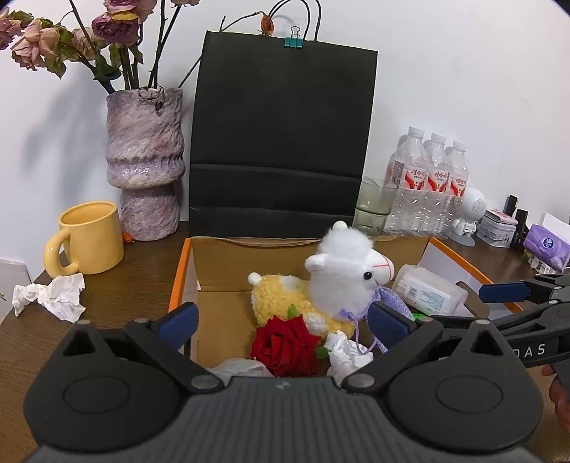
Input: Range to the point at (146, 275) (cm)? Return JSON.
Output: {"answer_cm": 32}
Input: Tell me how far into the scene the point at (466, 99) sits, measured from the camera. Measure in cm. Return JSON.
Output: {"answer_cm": 44}
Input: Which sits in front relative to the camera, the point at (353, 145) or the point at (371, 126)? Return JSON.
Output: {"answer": "point at (353, 145)"}
